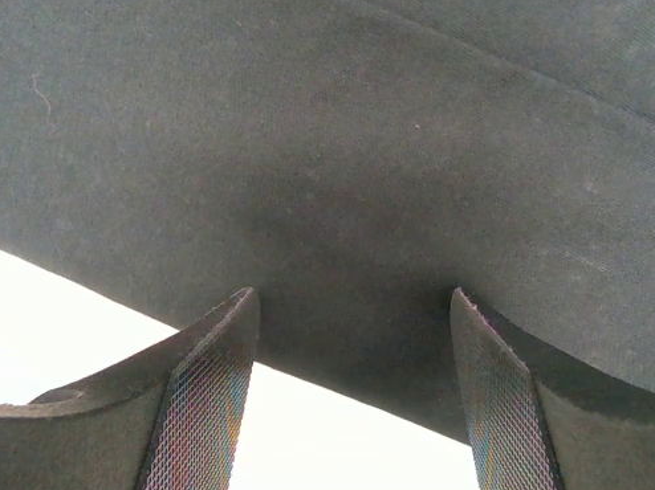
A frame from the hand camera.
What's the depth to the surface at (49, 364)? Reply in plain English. Roughly 19.1 cm.
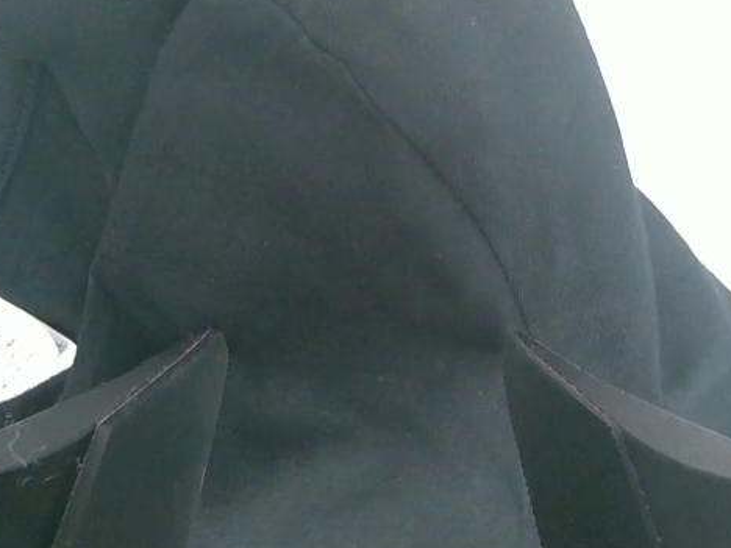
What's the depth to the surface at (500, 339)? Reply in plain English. Roughly 14.8 cm.
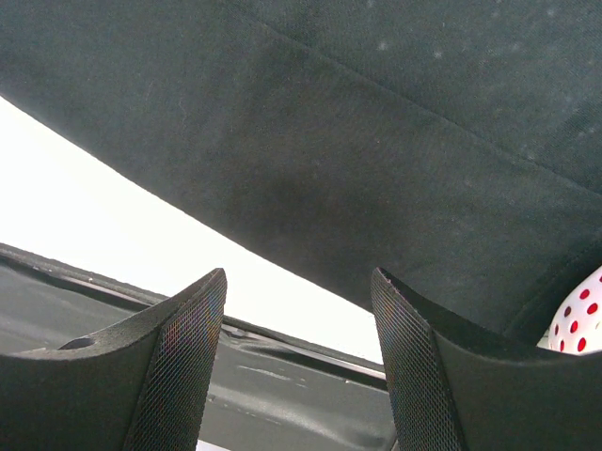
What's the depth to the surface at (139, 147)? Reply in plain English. Roughly 20.3 cm.
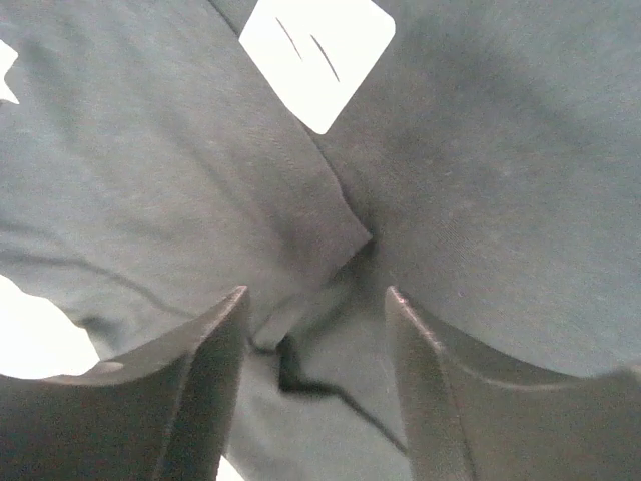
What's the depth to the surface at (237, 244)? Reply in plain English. Roughly 19.7 cm.
